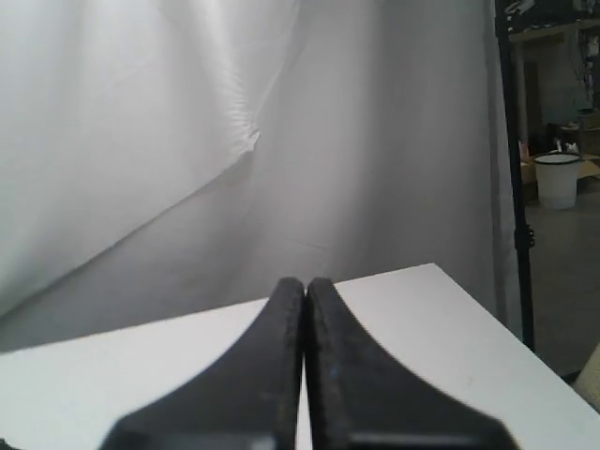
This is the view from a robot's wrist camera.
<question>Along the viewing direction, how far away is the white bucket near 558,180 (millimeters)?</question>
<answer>~2504 mm</answer>
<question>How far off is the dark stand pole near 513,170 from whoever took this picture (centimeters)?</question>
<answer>~91.9 cm</answer>
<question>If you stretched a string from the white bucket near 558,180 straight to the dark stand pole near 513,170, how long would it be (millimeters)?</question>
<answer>~1859 mm</answer>
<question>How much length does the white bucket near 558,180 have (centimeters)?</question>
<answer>~31.6 cm</answer>
